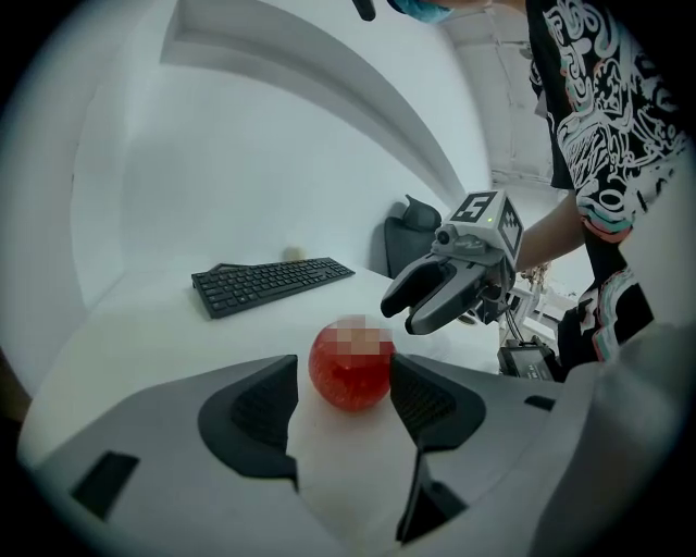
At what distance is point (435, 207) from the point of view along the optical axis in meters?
1.237

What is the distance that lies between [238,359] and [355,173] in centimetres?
71.4

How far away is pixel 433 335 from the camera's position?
0.970 feet

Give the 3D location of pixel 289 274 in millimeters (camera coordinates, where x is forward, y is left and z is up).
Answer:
(379, 142, 4)

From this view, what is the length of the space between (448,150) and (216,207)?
1.251 m

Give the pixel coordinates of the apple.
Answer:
[350, 370]

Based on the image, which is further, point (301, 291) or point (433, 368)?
point (301, 291)

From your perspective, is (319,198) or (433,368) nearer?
(433,368)

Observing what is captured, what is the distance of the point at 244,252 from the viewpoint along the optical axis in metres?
0.444

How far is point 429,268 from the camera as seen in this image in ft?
0.669

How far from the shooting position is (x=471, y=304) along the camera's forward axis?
0.142m

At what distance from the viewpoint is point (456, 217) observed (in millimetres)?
187

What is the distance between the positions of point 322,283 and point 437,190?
1324mm

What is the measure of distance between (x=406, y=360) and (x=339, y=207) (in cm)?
63.7

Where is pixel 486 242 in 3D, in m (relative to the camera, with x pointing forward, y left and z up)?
(0.148, -0.150, 0.038)

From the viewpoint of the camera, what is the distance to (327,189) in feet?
1.854

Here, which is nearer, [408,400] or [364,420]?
[408,400]

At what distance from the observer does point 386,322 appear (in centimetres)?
32.5
